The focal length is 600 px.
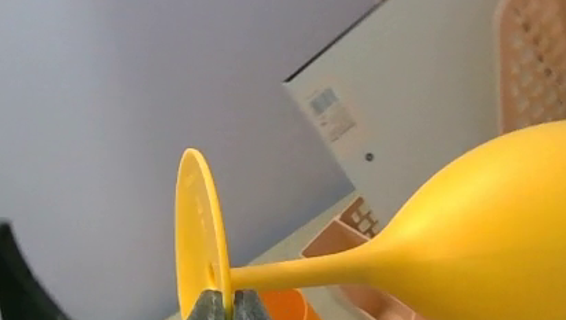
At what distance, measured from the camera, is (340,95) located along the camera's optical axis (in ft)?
1.90

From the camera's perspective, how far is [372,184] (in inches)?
24.02

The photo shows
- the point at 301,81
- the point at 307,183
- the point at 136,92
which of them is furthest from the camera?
the point at 307,183

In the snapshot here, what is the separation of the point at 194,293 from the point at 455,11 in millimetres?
502

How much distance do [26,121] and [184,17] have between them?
0.759 feet

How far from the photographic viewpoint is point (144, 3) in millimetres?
713

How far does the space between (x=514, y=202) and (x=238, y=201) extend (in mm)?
733

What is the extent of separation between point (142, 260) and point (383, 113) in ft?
1.47

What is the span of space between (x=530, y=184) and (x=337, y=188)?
767mm

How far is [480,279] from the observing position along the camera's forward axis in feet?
0.48

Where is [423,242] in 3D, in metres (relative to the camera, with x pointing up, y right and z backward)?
(-0.021, 0.035, -0.153)

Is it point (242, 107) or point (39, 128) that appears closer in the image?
point (39, 128)

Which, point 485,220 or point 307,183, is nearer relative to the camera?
point 485,220

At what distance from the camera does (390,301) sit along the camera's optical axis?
2.290 feet

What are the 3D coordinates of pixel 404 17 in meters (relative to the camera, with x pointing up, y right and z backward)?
(0.131, 0.112, -0.589)

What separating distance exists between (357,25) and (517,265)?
0.46 metres

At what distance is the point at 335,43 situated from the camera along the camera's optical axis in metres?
0.57

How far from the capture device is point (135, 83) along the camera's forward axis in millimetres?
748

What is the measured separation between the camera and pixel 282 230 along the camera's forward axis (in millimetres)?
919

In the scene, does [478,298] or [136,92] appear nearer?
[478,298]

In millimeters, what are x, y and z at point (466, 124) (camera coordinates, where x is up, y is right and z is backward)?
(34, 185, -632)

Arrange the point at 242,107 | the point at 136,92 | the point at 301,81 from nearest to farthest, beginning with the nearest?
the point at 301,81 < the point at 136,92 < the point at 242,107

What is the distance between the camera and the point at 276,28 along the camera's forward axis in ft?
2.56
